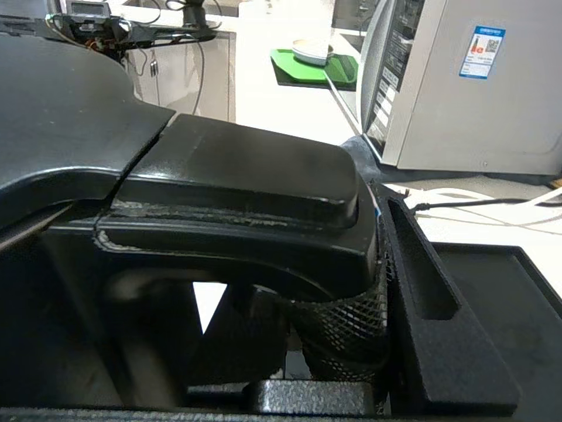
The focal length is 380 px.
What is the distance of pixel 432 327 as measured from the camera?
70mm

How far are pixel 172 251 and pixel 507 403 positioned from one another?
0.061 meters

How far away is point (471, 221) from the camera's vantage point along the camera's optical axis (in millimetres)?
541

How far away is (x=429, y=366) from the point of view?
0.063 meters

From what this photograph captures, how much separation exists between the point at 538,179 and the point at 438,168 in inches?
8.06

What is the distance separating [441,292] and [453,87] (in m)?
0.542

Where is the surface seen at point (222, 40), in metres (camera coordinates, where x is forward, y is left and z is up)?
(1.495, 0.226, 0.657)

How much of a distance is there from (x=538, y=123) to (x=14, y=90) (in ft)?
2.304

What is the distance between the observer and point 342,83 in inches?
34.85

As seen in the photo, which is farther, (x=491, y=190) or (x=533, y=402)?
(x=491, y=190)

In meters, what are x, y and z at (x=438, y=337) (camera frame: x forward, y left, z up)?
(0.068, -0.029, -0.024)

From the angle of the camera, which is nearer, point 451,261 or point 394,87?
point 451,261

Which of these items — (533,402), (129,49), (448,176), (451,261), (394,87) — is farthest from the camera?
(129,49)

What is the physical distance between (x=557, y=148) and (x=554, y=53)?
0.177 metres

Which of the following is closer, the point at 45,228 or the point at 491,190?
the point at 45,228

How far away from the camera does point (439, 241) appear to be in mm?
493

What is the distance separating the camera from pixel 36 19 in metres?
1.505

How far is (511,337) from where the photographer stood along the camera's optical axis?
37.4 centimetres

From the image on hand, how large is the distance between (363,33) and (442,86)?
22.9 centimetres

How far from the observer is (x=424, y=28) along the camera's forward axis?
487mm

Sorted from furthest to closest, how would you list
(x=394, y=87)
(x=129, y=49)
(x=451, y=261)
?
(x=129, y=49)
(x=394, y=87)
(x=451, y=261)

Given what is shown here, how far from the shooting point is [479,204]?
56.1cm

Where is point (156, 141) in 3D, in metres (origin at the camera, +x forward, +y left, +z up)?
(0.078, 0.025, 0.014)
